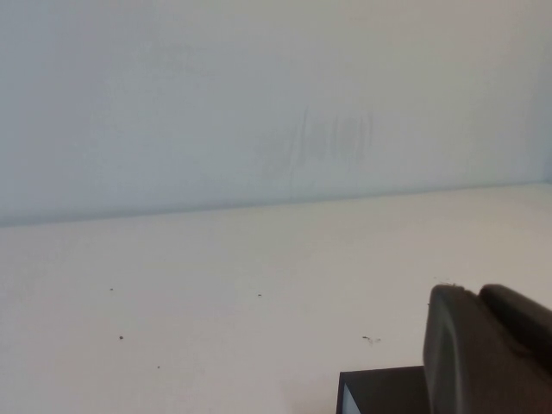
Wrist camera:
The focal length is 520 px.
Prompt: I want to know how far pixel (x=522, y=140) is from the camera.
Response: 825 millimetres

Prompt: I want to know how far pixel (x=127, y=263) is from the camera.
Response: 580 millimetres

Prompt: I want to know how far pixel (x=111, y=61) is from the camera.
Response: 618 millimetres

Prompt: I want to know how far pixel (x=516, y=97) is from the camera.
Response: 790 millimetres

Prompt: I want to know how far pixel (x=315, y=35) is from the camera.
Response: 670 millimetres

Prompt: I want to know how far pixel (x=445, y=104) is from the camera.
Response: 761 millimetres

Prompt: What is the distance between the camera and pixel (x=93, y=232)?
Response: 670 millimetres

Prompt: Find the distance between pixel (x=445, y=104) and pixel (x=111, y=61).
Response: 464 millimetres

